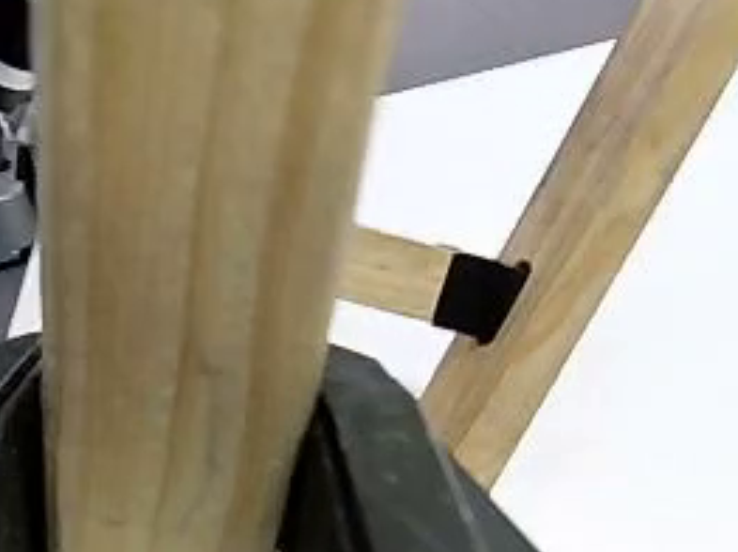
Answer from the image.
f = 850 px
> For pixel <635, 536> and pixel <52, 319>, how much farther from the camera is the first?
The gap is 29.7 centimeters.
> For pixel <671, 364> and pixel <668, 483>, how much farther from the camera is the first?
The gap is 6.1 centimeters.
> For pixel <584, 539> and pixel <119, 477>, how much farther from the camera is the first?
The gap is 29.0 centimeters.
